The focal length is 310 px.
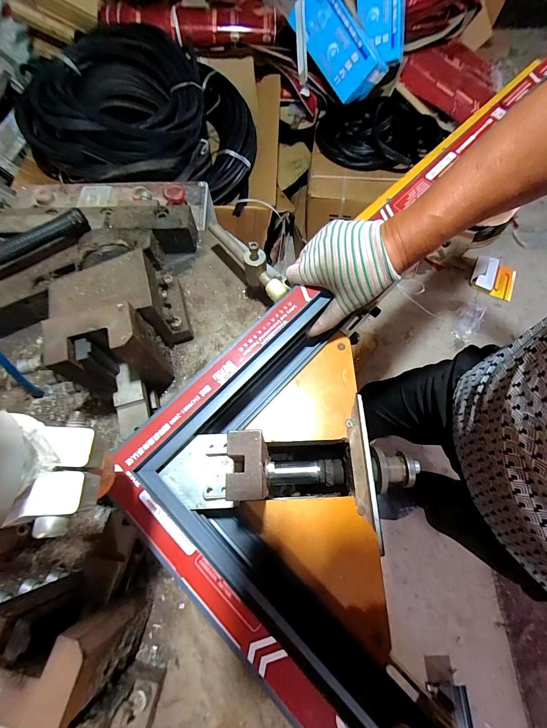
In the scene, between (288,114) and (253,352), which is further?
(288,114)

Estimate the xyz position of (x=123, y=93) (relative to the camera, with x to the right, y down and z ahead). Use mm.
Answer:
(-484, -876, 1020)

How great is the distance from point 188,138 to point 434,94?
4.259 feet

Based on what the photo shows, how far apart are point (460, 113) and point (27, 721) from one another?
7.350 ft

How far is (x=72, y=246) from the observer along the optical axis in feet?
1.371

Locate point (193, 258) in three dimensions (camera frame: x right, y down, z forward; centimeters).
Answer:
(-12.2, -16.2, 48.2)

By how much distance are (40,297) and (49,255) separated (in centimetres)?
5.8

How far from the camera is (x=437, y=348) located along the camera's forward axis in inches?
53.06

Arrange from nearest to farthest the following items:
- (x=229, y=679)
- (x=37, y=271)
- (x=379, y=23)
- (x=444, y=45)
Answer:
(x=229, y=679), (x=37, y=271), (x=379, y=23), (x=444, y=45)

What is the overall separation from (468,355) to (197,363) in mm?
462

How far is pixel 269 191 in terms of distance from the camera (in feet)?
4.494

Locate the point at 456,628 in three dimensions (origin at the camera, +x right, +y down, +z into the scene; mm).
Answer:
(593, 854, 990)

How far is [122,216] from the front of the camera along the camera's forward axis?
44.4cm

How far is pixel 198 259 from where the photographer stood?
0.479 m

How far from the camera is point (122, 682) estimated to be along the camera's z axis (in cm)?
27.0

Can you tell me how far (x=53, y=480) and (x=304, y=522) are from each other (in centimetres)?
26.2

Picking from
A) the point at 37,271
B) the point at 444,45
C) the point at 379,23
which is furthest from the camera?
the point at 444,45

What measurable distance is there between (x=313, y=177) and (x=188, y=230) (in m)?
0.955

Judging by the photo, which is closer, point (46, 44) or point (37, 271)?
point (37, 271)

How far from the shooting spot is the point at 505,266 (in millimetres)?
1489

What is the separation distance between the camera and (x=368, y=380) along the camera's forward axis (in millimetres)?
1301

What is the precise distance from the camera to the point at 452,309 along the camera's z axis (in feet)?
4.649

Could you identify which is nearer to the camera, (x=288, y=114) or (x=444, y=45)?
(x=288, y=114)
